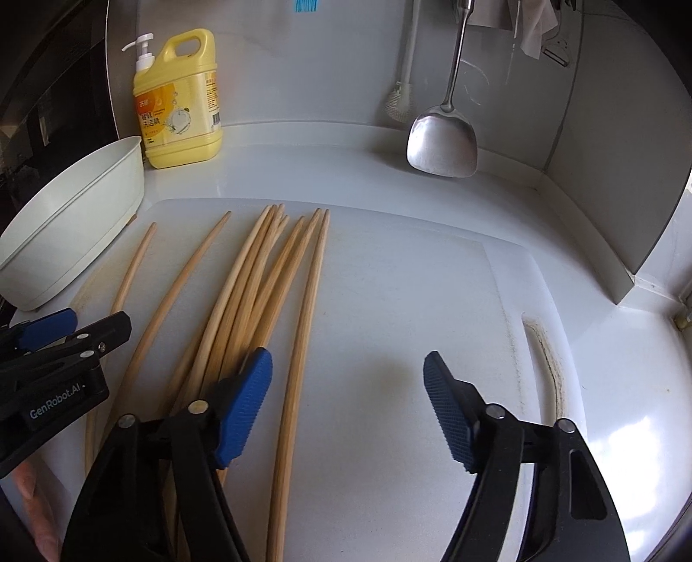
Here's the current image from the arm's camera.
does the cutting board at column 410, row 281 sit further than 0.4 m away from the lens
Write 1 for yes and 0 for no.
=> 0
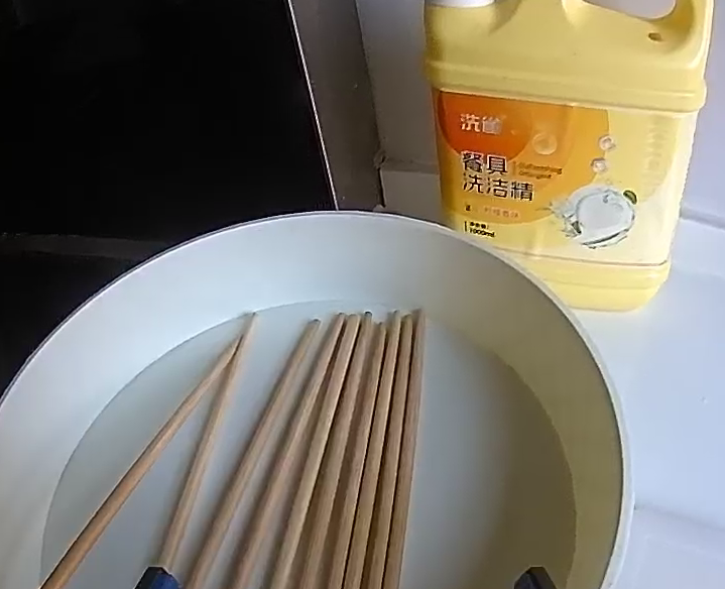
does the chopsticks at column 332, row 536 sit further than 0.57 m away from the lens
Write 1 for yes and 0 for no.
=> 0
